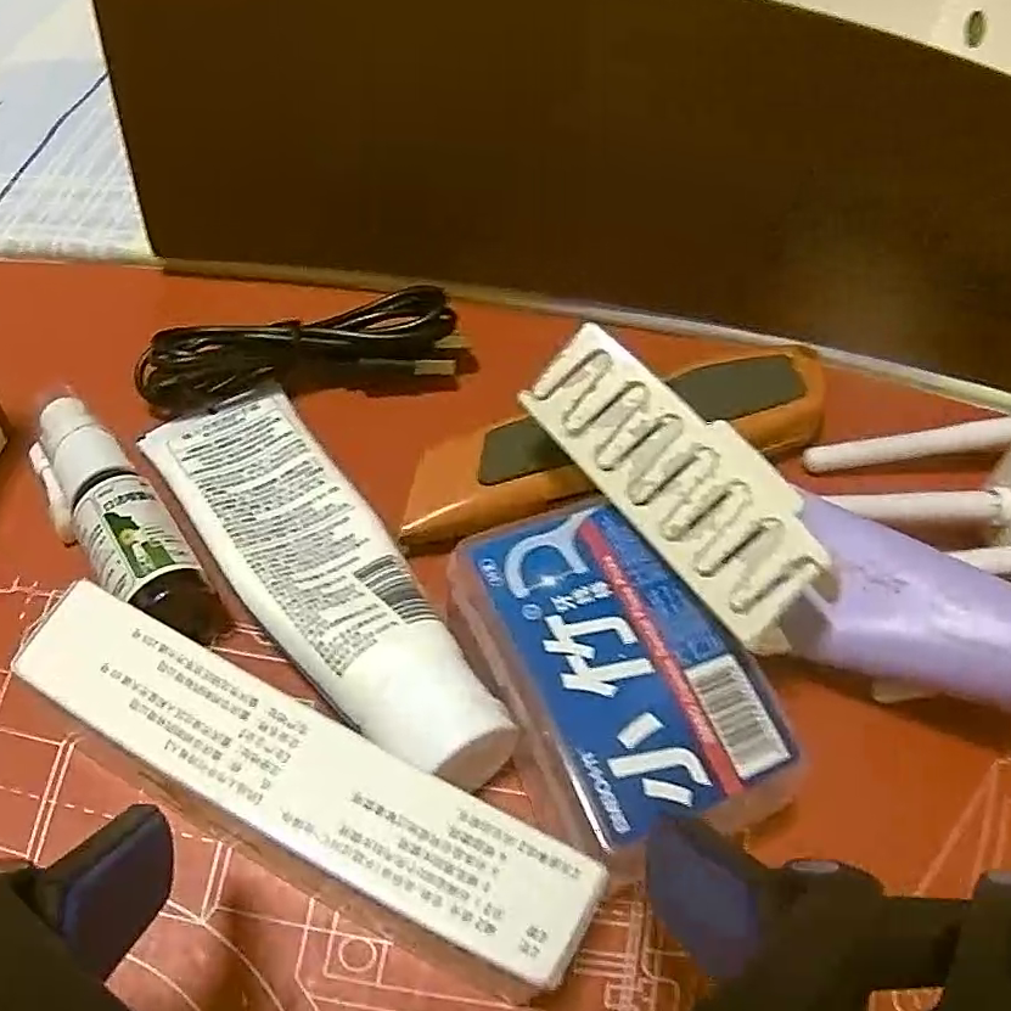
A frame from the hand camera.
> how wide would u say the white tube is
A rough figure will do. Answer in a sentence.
It's about 4 cm across.
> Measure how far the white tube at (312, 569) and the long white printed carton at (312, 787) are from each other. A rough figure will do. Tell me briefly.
Straight line: 7 cm.
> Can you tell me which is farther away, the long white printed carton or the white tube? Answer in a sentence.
The white tube lies farther out.
